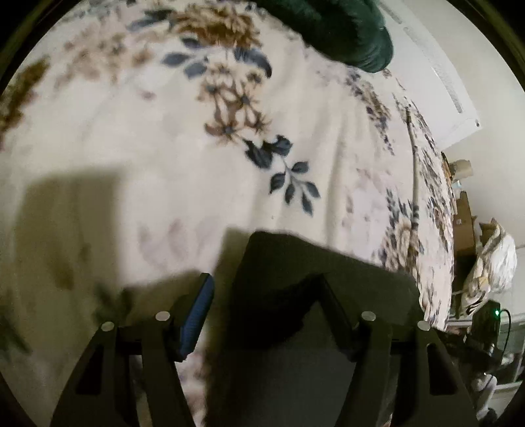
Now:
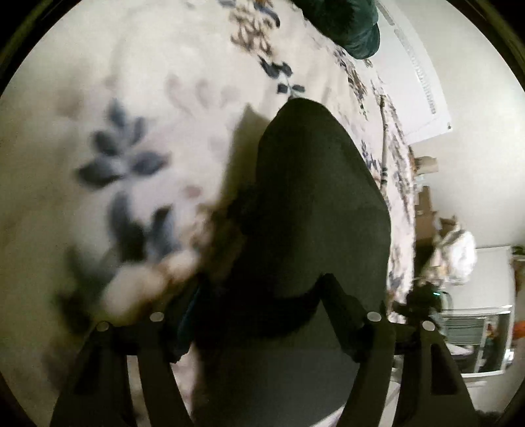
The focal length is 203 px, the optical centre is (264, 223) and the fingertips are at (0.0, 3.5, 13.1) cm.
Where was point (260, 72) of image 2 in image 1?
[246, 169]
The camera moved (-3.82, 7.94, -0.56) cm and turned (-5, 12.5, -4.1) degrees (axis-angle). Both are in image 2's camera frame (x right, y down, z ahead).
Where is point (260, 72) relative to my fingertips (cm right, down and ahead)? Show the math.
Same point in image 1: (246, 169)
Lens distortion: too large to triangulate
Depth by eye ≈ 14.3 cm
Right of the camera ≈ -0.4 cm
Down from the camera ≈ -13.3 cm
Offset = (right, down, depth) − fingertips = (-0.4, -13.3, 14.3) − (0.0, 3.5, 13.1) = (-0.4, -16.8, 1.2) cm
Between the fingers? no
